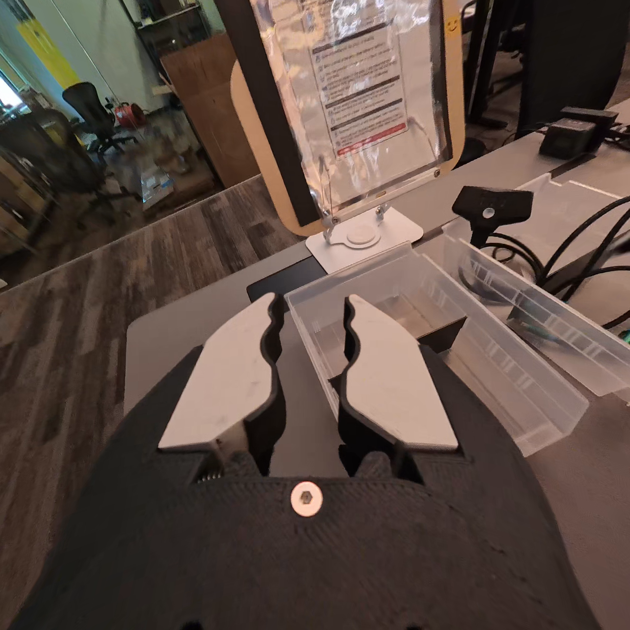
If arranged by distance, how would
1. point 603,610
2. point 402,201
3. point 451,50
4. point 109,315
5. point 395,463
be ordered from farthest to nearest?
point 109,315, point 402,201, point 451,50, point 603,610, point 395,463

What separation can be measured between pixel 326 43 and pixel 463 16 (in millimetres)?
2179

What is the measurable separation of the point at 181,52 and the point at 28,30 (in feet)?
16.464

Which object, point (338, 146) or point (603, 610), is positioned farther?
point (338, 146)

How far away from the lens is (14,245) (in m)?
2.511

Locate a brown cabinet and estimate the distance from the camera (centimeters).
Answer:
(201, 98), 205.5 centimeters

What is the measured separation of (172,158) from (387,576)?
367.2cm

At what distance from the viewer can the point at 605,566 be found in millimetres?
243

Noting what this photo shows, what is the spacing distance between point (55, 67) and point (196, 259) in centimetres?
575.9

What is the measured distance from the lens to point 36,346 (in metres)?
1.796

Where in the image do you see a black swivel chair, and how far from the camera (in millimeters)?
[92, 112], 4117 millimeters

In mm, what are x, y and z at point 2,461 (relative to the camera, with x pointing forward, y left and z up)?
(1308, 1545, -723)

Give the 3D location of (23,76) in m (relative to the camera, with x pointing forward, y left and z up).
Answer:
(4.279, 4.725, 3.854)

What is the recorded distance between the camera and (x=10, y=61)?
4.153 metres

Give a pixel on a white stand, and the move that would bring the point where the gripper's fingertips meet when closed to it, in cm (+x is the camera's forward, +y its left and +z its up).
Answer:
[397,227], offset (43.9, -18.3, 18.4)

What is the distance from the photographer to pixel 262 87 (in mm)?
333

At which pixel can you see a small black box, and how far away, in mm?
(572,133), 569 mm

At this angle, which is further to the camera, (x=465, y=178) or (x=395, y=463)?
(x=465, y=178)

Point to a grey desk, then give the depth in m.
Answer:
(177, 327), 0.548 m

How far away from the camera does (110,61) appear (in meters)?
4.708

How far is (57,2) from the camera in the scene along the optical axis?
162.98 inches

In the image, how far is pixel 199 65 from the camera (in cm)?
193.4
